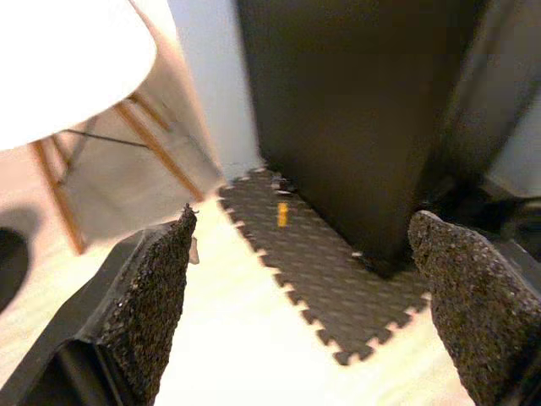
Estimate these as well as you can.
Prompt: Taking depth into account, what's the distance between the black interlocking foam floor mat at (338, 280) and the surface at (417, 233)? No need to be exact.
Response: about 0.74 metres

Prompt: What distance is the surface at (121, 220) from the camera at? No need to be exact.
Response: about 1.03 metres

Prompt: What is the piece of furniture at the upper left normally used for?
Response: It looks like a table, which is normally used for putting things on.

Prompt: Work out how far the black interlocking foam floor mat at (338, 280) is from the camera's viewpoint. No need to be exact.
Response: about 0.81 metres

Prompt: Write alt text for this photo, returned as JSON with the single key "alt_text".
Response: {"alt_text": "View between two dark gripper fingers of a pale floor, a black jigsaw-edged mat under a tall black object, and a white table with wooden legs."}

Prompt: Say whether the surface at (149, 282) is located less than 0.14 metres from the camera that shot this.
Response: yep

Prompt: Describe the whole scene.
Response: Two dark, rough-textured gripper fingers reach in from the bottom corners over a pale floor. Beyond them, a tall black object stands on dark matting with jigsaw-style edges, and a small yellow item lies on the matting. A rounded white tabletop on wooden legs is at the upper left.

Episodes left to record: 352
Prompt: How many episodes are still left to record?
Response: There are 352 episodes left to record.

